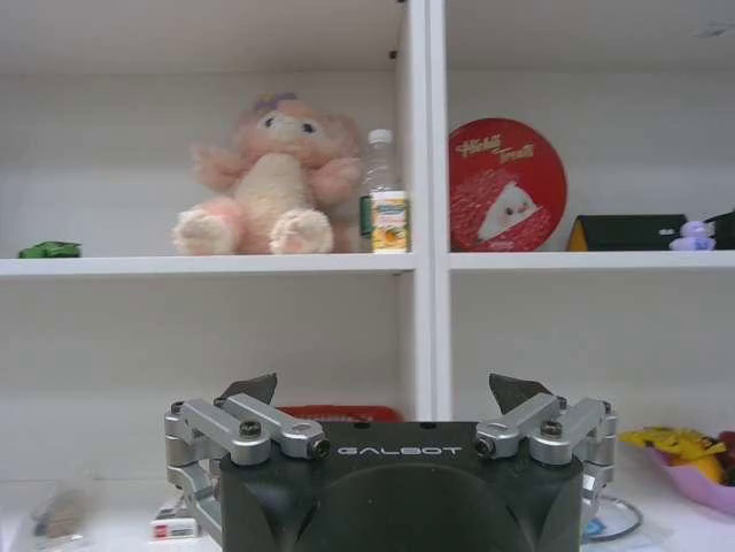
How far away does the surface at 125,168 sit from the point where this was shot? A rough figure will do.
74 cm
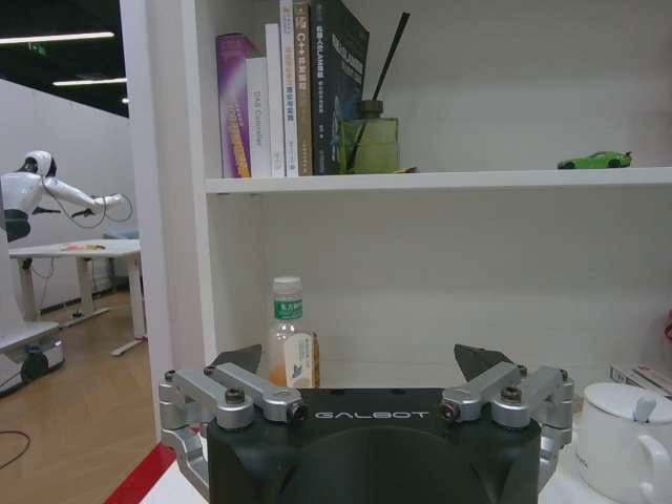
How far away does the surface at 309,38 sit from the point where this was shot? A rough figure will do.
56 cm
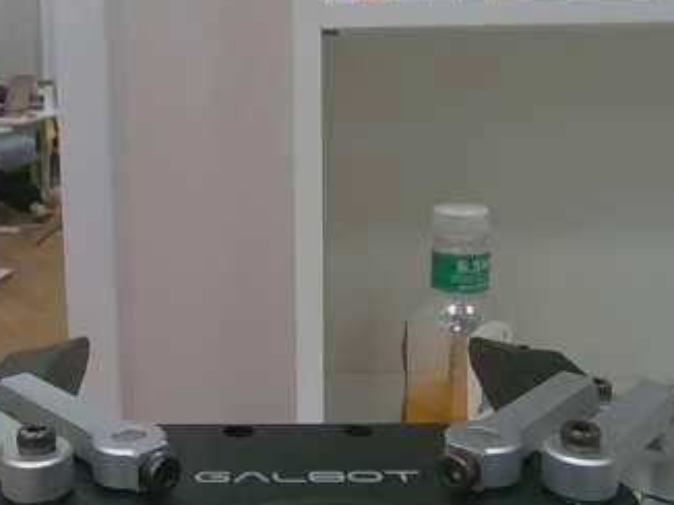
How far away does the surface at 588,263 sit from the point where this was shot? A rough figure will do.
80 cm
